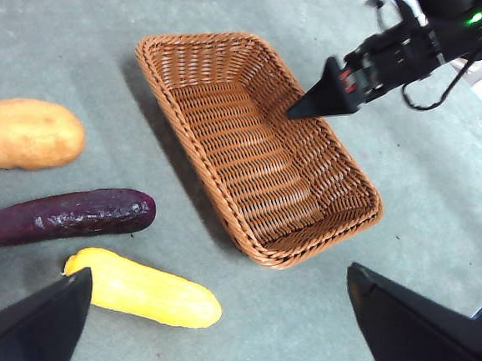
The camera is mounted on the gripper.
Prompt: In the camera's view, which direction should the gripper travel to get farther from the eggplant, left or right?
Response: Right.

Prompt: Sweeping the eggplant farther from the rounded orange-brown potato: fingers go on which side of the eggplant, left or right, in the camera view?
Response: Left.

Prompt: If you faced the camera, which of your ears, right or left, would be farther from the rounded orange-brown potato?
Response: Left.

